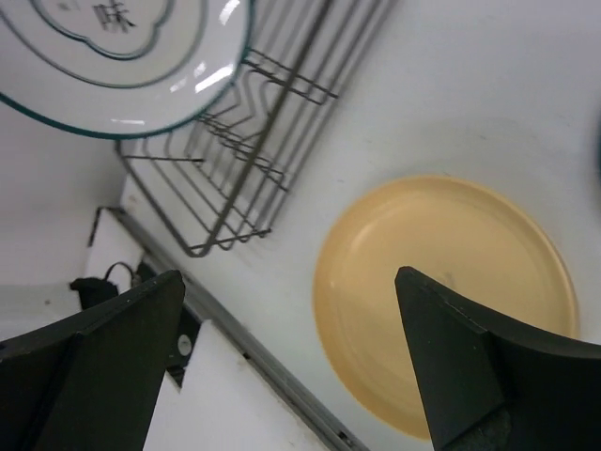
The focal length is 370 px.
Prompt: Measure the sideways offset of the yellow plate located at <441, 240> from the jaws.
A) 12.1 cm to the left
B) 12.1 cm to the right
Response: B

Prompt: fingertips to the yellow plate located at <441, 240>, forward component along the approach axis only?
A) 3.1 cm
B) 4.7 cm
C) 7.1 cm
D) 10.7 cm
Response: D

